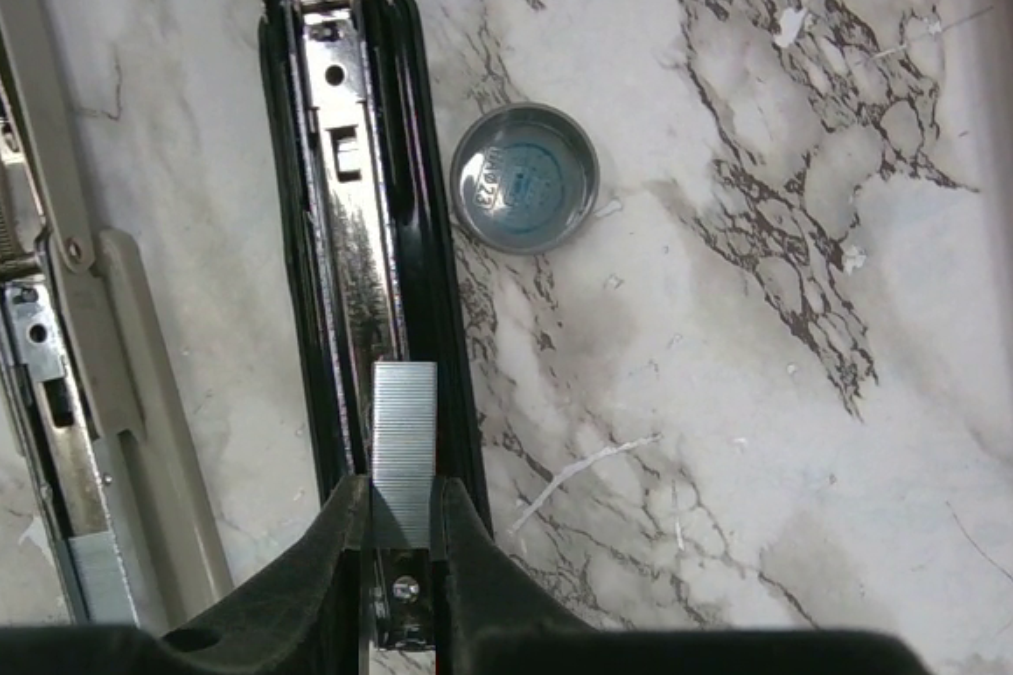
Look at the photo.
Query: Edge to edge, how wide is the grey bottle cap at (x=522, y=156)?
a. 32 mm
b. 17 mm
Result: a.
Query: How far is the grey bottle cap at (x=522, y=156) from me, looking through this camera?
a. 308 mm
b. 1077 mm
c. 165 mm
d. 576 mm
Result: c.
